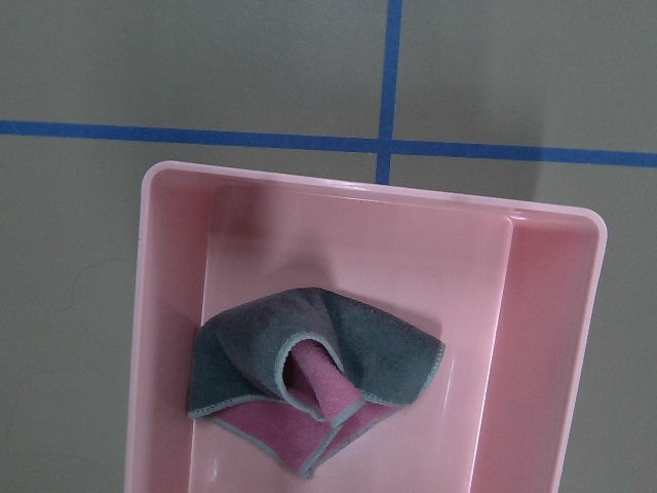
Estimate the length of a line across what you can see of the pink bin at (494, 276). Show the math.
True size ≈ 24.6 cm
Edge pixels: (135, 326), (583, 353)
Size in the image = √((583 − 135)² + (353 − 326)²) = 449 px
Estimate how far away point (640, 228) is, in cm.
35.0
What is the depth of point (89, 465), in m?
0.384
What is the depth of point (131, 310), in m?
0.366
